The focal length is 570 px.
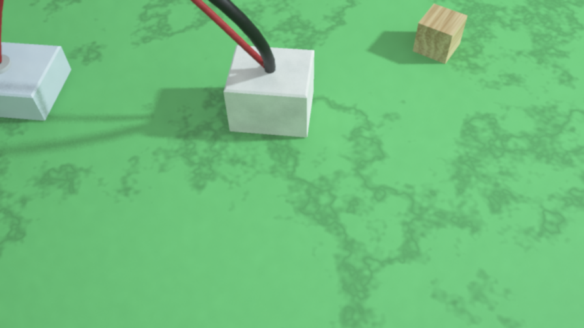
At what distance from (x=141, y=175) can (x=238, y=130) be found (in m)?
0.111

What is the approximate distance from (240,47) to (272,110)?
0.080 metres

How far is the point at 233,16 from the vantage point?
471 millimetres

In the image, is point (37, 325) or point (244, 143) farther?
point (244, 143)

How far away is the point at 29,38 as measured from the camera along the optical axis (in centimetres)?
71.4

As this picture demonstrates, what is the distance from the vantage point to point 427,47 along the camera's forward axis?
2.195 feet

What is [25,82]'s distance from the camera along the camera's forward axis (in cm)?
60.9

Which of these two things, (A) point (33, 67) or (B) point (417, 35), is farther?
(B) point (417, 35)

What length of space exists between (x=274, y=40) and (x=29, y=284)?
1.271 ft

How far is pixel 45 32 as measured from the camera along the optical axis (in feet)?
2.362

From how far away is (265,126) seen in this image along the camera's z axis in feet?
1.962

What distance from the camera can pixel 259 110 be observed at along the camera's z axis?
0.580 m

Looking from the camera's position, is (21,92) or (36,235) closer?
(36,235)

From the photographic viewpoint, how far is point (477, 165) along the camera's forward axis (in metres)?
0.579

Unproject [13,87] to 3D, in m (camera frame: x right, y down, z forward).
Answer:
(-0.295, -0.081, 0.605)

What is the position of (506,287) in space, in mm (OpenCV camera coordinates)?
(187, 108, 498)

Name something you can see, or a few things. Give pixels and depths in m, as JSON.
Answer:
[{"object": "cube", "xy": [439, 33], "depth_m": 0.646}]

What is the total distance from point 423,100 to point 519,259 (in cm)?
20.7
